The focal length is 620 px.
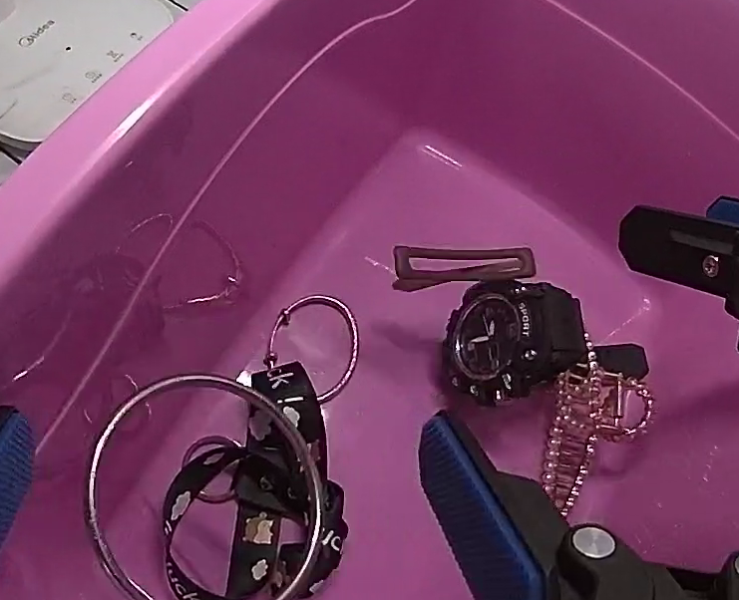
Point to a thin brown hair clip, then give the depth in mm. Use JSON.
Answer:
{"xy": [467, 267], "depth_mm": 332}

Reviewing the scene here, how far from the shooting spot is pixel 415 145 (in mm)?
358

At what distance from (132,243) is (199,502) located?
16.3 centimetres

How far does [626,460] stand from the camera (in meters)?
0.306

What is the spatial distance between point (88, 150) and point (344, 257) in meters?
0.221

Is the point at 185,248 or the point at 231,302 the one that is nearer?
the point at 185,248

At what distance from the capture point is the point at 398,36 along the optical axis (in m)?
0.240

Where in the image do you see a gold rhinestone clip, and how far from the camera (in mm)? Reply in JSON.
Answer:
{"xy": [575, 437], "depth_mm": 293}

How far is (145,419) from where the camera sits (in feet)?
0.697

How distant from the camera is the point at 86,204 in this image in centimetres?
10.0

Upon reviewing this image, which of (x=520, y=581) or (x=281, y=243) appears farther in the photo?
(x=281, y=243)

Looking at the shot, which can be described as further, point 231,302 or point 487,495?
point 231,302

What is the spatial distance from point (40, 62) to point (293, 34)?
23.9cm

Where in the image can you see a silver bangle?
(95, 485)

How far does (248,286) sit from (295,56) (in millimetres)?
110

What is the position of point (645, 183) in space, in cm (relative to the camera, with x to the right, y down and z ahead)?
(15.7, -6.0, 31.4)

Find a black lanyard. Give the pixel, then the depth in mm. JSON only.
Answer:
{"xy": [270, 444], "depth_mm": 261}

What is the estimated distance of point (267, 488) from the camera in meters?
0.257

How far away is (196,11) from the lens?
0.120 meters

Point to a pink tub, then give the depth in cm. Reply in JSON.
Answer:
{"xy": [127, 146], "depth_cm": 10.4}

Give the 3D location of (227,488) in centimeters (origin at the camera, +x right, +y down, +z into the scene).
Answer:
(-6.0, 8.5, 25.8)

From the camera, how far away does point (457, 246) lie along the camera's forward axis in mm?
340

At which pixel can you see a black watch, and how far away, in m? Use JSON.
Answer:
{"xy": [511, 332], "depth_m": 0.258}
